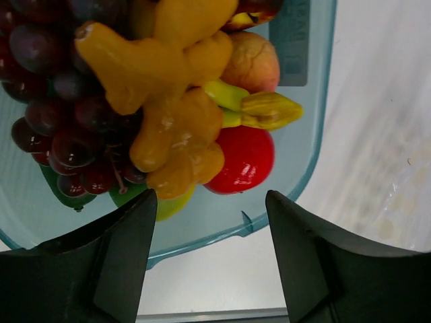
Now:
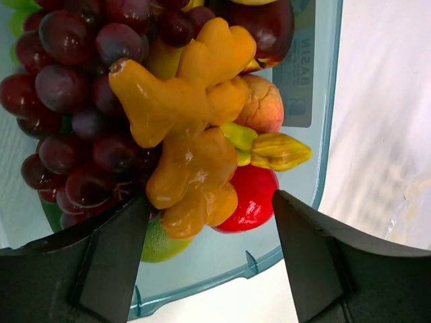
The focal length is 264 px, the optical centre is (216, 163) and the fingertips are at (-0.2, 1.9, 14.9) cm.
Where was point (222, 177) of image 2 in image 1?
[205, 138]
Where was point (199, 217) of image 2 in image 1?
[185, 177]
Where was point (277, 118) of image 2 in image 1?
[271, 77]
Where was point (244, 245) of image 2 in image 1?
[239, 205]
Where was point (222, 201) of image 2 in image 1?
[208, 161]
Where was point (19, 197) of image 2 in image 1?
[16, 161]
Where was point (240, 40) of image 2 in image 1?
out of view
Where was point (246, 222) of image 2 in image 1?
[240, 183]
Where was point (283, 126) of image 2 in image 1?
[280, 86]
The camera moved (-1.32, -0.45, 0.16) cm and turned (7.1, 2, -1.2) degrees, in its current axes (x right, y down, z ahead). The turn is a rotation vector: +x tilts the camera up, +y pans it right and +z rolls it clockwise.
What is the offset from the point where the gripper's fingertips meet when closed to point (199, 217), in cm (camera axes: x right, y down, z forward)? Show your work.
Match in image 1: (185, 177)
Lens distortion: small
With the camera's turn undone = (185, 177) rotated by (-7.1, -2, 1.2) degrees = (174, 210)
Parallax in x = 174 - 199 = -25 px
Pixels from centre = 174 - 216 = -42 px
Depth = (focal length * move right - pixels from centre * move ahead) / parallax = (264 * (-1.32) - (-42) * 0.16) / (-25) = (-348.48 - (-6.72)) / (-25) = -341.76 / (-25) = 13.7 cm
Right of the camera = (x - centre x) * depth / focal length = (199 - 216) * 13.7 / 264 = -0.9 cm
Down from the camera = (y - centre y) * depth / focal length = (217 - 163) * 13.7 / 264 = 2.8 cm
From the fingertips = (right, down, depth) - fingertips = (-0.9, 2.8, 13.7) - (-0.2, 1.9, 14.9) = (-0.7, 0.9, -1.2) cm
Would the fingertips close on that exact spot? yes
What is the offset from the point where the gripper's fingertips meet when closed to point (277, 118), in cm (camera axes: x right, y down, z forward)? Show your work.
Match in image 1: (271, 77)
Lens distortion: small
With the camera's turn undone = (271, 77) rotated by (-7.1, -2, 1.2) degrees = (261, 113)
Parallax in x = 261 - 277 = -16 px
Pixels from centre = 261 - 216 = 45 px
Depth = (focal length * move right - pixels from centre * move ahead) / parallax = (264 * (-1.32) - 45 * 0.16) / (-16) = (-348.48 - 7.2) / (-16) = -355.68 / (-16) = 22.2 cm
Right of the camera = (x - centre x) * depth / focal length = (277 - 216) * 22.2 / 264 = 5.1 cm
Down from the camera = (y - centre y) * depth / focal length = (118 - 163) * 22.2 / 264 = -3.8 cm
From the fingertips = (right, down, depth) - fingertips = (5.1, -3.8, 22.2) - (-0.2, 1.9, 14.9) = (5.3, -5.7, 7.3) cm
Would the fingertips close on that exact spot? no
